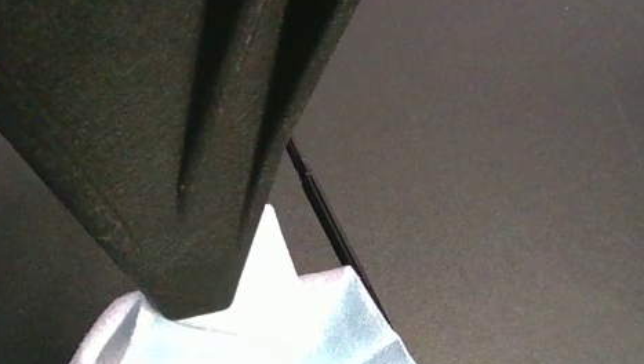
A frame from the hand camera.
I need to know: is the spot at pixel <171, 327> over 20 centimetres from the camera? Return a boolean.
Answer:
false
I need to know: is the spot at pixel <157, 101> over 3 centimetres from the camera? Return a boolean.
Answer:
true
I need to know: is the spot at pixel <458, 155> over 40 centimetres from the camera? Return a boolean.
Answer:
false
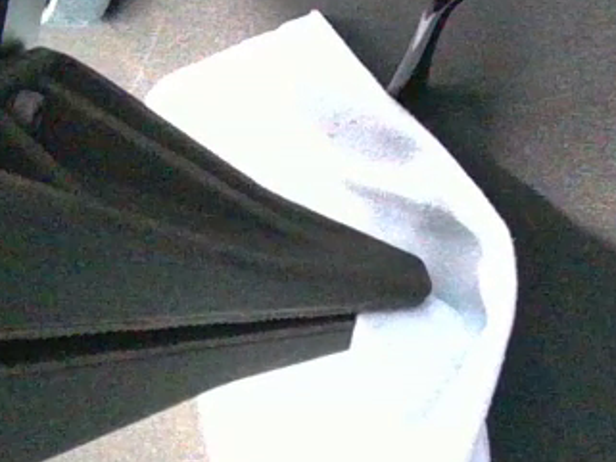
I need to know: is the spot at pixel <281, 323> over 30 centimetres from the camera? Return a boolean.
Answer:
false
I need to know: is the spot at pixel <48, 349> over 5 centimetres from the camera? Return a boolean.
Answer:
true
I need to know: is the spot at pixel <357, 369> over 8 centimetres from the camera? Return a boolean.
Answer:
true
